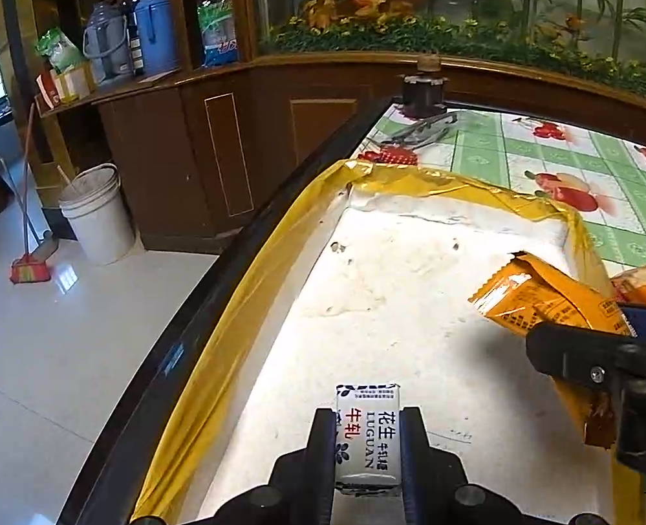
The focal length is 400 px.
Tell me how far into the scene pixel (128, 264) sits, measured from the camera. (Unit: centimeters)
~162.7 cm
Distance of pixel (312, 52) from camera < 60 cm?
no
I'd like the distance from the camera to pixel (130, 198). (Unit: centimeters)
~152.4 cm
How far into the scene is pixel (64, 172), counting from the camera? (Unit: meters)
~1.637 m
